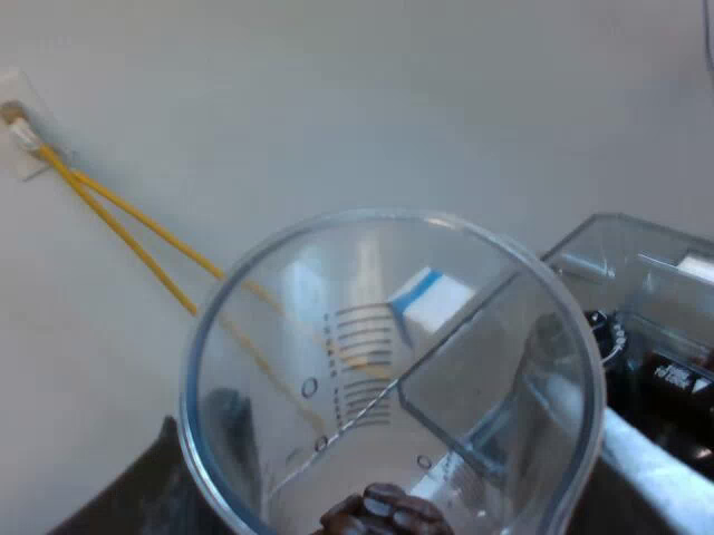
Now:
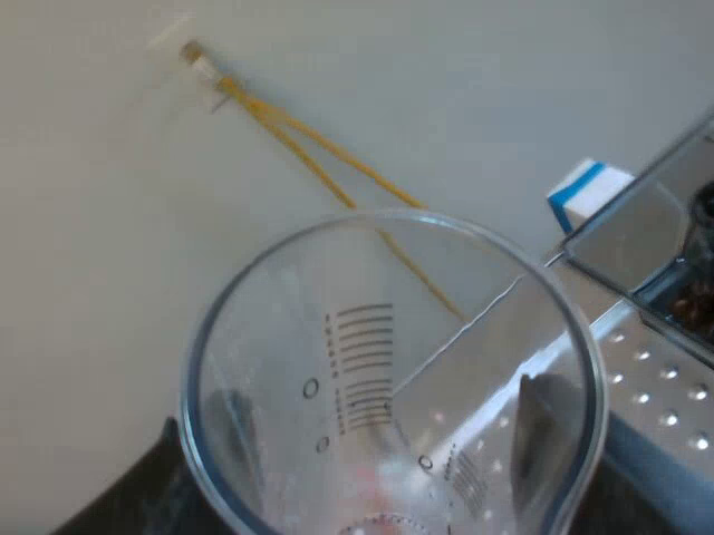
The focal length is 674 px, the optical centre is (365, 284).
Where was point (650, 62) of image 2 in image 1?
[485, 190]
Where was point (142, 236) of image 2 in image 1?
out of view
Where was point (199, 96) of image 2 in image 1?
[12, 161]
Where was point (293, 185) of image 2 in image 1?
[116, 270]
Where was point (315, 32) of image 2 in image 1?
[157, 113]
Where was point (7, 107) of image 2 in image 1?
out of view
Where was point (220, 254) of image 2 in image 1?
[16, 340]
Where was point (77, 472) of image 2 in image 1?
out of view
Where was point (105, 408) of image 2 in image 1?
out of view
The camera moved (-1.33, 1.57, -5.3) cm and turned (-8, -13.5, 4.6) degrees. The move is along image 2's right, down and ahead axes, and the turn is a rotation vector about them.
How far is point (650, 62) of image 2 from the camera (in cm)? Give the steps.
Match in image 1: (485, 190)
Lens distortion: small
With the camera's turn undone = (485, 190) rotated by (8, 13.5, -4.6) degrees = (653, 63)
Parallax in x = 653 - 650 = 3 px, too small to triangulate
Estimated depth ≈ 114.8 cm
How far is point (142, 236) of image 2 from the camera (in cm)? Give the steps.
Match in image 1: out of view, so can't triangulate
Estimated depth ≈ 97.7 cm
